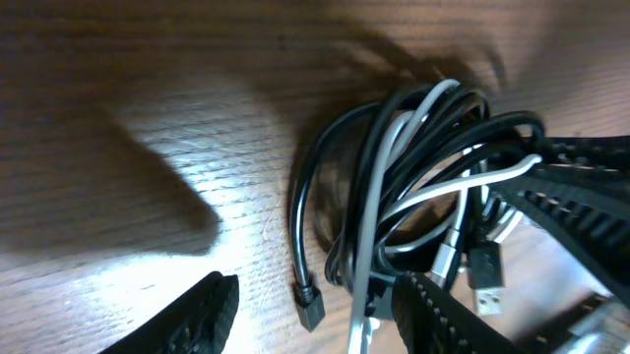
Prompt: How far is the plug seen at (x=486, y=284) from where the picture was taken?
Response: About 14.8 centimetres

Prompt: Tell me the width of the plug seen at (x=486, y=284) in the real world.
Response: About 1.6 centimetres

